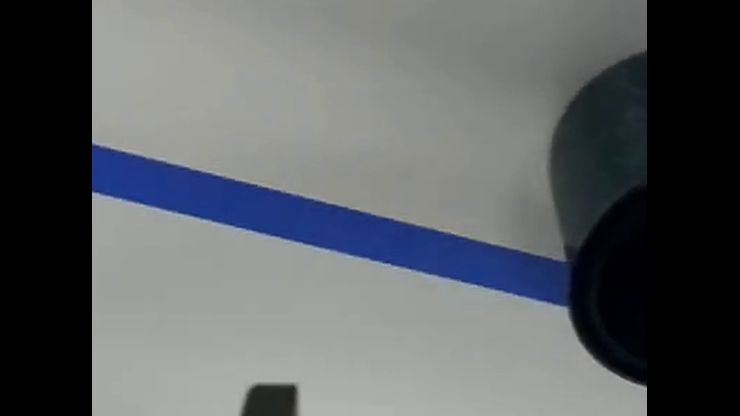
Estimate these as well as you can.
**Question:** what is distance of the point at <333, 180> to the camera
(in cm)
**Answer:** 43.9 centimetres.

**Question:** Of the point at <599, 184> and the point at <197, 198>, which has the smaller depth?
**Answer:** The point at <599, 184>.

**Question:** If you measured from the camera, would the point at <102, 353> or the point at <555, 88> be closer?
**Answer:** The point at <555, 88>.

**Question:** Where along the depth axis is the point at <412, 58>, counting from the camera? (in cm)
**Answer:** 40.8 centimetres.

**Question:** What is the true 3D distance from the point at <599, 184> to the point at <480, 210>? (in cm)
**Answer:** 9.1 centimetres.

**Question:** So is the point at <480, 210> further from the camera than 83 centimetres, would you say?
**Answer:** Nope.

